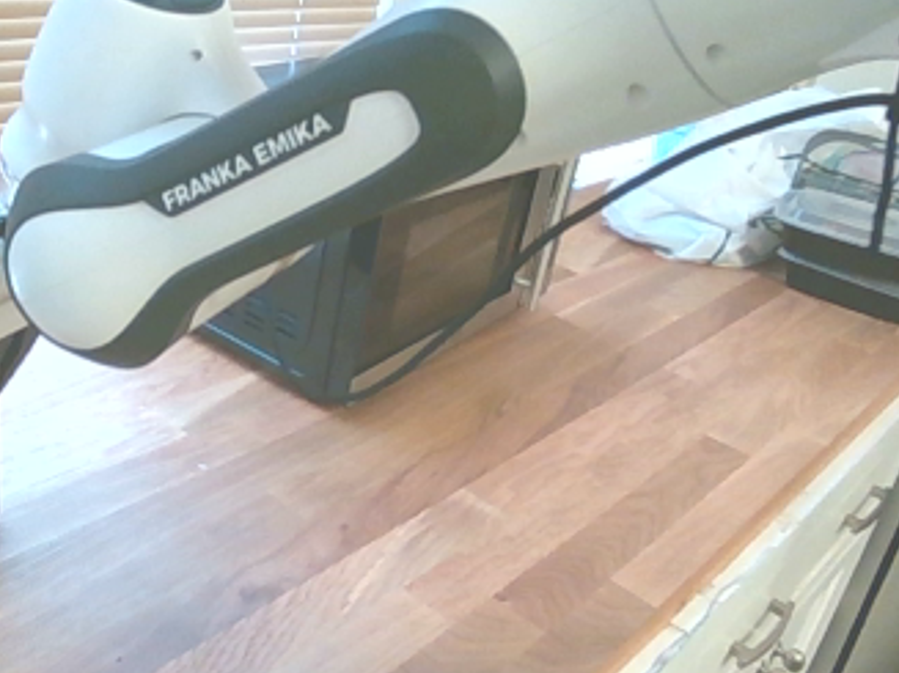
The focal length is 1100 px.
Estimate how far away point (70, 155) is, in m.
0.565
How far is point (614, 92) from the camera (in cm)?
39.1
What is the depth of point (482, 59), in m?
0.384
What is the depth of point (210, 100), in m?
0.537
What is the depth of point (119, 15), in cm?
51.9
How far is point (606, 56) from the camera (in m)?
0.384
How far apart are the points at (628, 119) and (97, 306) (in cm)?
22.9
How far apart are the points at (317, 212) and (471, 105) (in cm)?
7.3
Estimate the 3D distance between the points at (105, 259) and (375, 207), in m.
0.122
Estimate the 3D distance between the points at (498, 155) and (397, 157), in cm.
3.7
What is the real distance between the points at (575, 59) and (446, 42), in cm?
4.6
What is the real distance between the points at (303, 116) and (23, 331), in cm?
36.1
